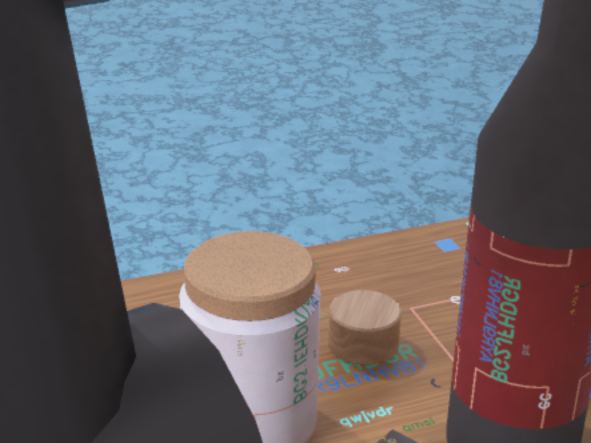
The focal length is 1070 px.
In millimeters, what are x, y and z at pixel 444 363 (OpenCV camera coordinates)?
(94, 90, 670)

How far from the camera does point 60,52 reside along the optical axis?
247 mm

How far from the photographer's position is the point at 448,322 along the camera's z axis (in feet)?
2.329

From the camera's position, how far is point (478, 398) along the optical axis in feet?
1.845

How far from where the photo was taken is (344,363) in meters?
0.669

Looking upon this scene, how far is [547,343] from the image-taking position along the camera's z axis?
529 mm

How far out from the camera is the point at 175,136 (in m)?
2.700

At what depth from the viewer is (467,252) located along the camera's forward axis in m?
0.545

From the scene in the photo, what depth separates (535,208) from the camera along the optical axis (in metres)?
0.495

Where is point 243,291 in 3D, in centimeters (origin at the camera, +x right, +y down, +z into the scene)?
(-2.6, 3.5, 53.7)

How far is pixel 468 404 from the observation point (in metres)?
0.571
